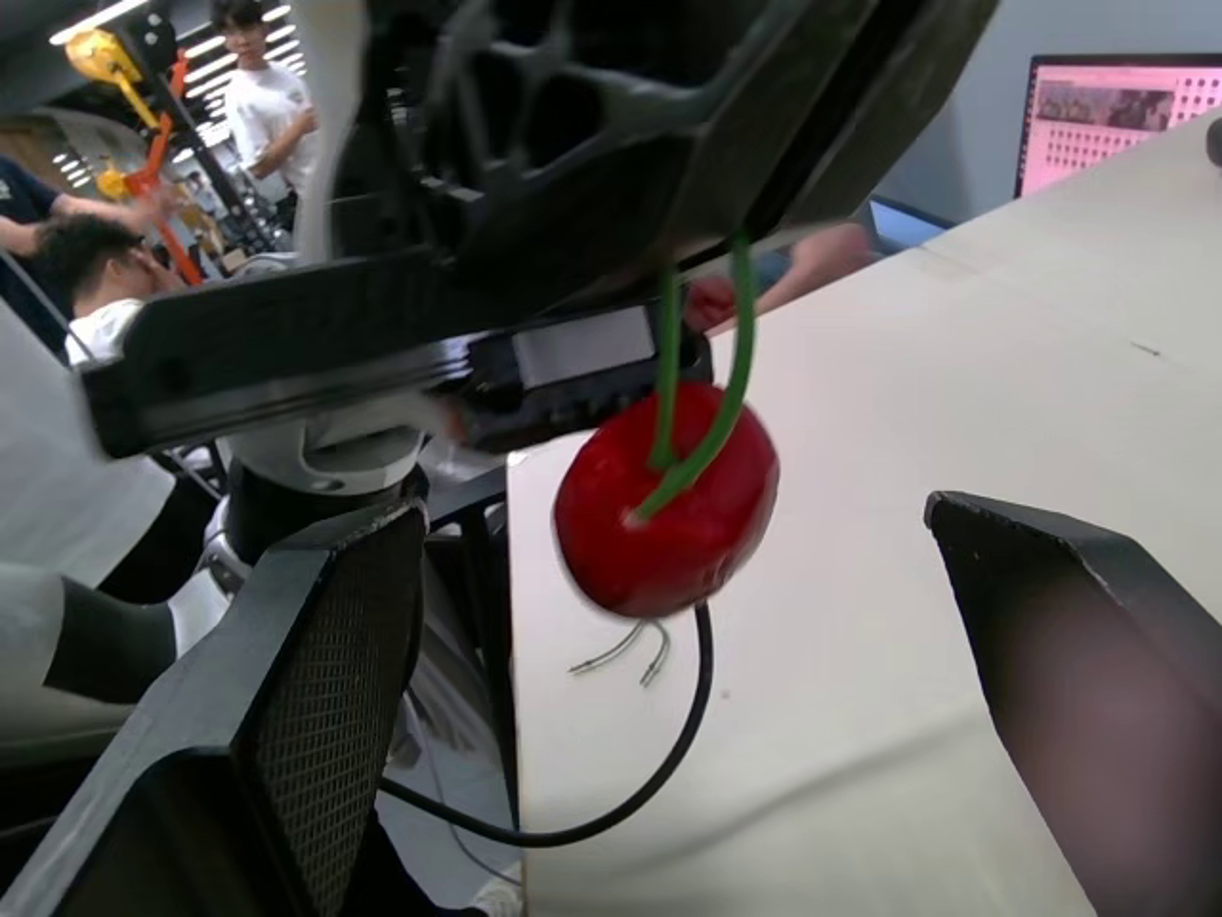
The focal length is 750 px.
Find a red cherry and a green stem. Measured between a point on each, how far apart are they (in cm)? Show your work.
Red cherry: pixel (642, 568), depth ≈ 8.8 cm
Green stem: pixel (680, 476), depth ≈ 8.6 cm
Gap across the image ≈ 1.2 cm
Depth gap = 8.8 - 8.6 = 0.2 cm
Distance = √(gap across the image² + depth gap²) = √(1.2² + 0.2²) = 1.2 cm
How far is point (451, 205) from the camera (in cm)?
8.2
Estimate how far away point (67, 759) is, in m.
0.257
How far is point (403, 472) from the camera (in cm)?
25.9
